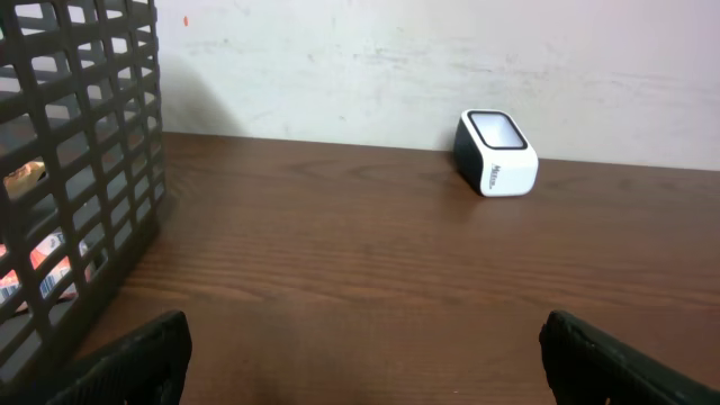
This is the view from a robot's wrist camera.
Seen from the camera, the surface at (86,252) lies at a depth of 25 centimeters.
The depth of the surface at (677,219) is 51 centimeters.
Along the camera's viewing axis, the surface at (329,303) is 32 centimeters out.
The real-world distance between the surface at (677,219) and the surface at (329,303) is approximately 52 centimeters.
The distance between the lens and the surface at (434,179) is 54 centimeters.
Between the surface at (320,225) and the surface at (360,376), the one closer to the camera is the surface at (360,376).
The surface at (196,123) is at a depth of 58 centimeters.
